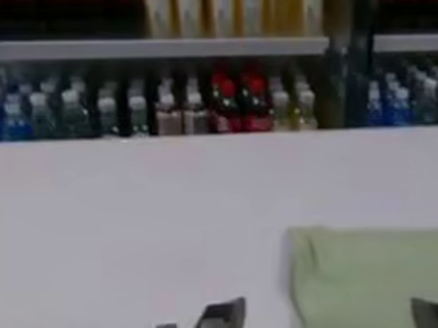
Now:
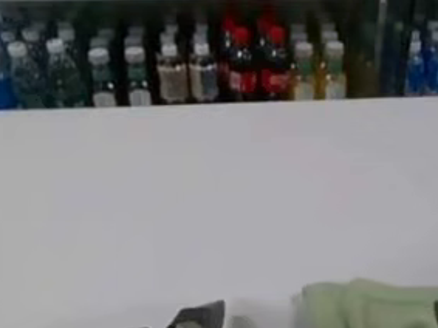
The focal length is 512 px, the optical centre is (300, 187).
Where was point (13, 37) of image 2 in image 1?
[31, 89]
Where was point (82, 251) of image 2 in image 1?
[155, 216]
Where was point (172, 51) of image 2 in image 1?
[169, 100]
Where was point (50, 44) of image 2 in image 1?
[65, 94]
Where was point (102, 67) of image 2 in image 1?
[109, 113]
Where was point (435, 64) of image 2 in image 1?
[392, 108]
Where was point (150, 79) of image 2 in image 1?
[150, 124]
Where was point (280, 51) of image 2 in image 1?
[261, 99]
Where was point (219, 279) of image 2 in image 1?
[238, 228]
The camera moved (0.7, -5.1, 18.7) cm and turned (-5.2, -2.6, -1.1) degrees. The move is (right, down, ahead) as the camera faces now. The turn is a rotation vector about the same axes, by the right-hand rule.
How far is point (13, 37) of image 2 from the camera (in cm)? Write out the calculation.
Match in image 1: (31, 89)
Lens distortion: small
Without the rotation = (31, 89) rotated by (5.2, 2.6, 1.1) degrees = (57, 38)
Parallax in x = 57 - 13 = 44 px
Pixels from centre = 57 - 300 = -243 px
Depth = (focal length · move right - pixels from centre · move ahead) / parallax = (512 · 0.7 - (-243) · 18.7) / 44 = (358.4 - (-4544.1)) / 44 = 4902.5 / 44 = 111.4 cm
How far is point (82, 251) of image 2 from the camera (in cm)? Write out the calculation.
Match in image 1: (155, 216)
Lens distortion: small
Without the rotation = (155, 216) rotated by (5.2, 2.6, 1.1) degrees = (180, 167)
Parallax in x = 180 - 82 = 98 px
Pixels from centre = 180 - 300 = -120 px
Depth = (focal length · move right - pixels from centre · move ahead) / parallax = (512 · 0.7 - (-120) · 18.7) / 98 = (358.4 - (-2244)) / 98 = 2602.4 / 98 = 26.6 cm
